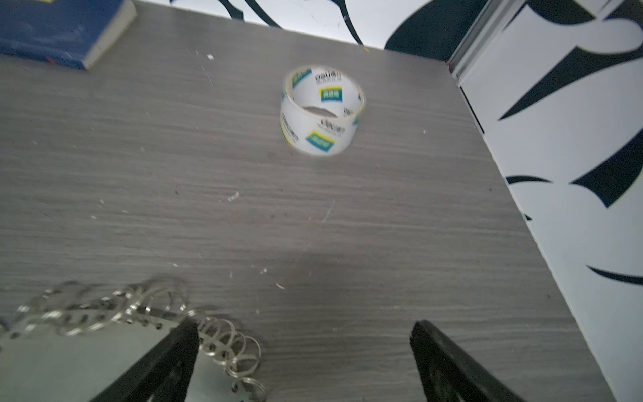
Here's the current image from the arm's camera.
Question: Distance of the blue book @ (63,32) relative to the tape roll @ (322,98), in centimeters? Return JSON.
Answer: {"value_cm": 30.7}

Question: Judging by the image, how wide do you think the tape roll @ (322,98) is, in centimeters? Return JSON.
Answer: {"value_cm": 8.1}

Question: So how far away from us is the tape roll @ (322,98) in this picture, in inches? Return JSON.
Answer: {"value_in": 11.1}

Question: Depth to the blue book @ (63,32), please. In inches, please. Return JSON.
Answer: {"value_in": 10.3}

